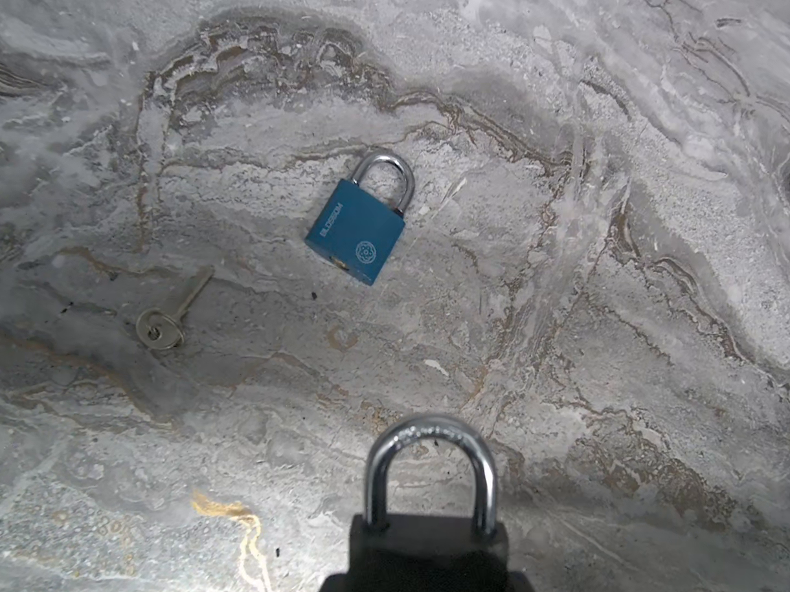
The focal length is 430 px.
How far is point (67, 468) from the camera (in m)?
0.184
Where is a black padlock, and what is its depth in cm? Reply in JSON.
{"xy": [428, 565], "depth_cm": 8.4}
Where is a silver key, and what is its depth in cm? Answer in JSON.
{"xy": [160, 333], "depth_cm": 19.5}
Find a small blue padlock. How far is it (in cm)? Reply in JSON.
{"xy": [355, 233], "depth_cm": 20.8}
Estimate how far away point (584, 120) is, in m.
0.264
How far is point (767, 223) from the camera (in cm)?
29.7
